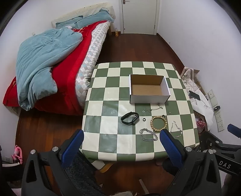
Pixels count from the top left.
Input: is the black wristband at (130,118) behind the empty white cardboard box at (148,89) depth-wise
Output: no
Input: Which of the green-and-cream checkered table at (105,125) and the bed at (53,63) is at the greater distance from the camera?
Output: bed
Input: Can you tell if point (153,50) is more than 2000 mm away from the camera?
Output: no
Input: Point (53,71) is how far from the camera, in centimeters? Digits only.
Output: 51.4
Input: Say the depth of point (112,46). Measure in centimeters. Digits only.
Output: 156.1
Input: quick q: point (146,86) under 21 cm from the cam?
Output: no
